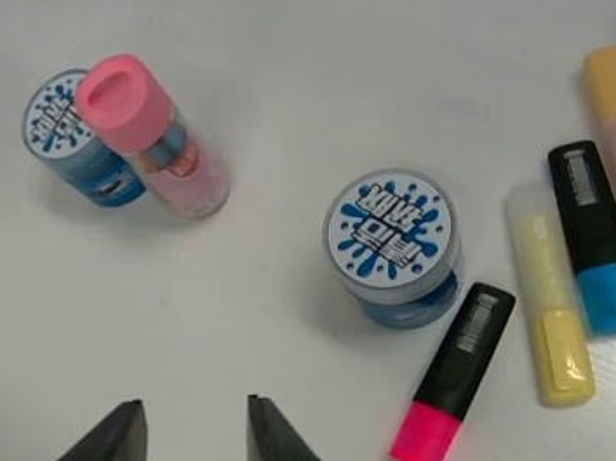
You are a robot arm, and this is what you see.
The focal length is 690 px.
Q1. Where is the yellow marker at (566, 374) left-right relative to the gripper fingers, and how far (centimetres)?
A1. Should be 17.4 centimetres to the right.

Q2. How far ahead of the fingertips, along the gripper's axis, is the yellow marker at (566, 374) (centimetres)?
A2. Close to 11.3 centimetres.

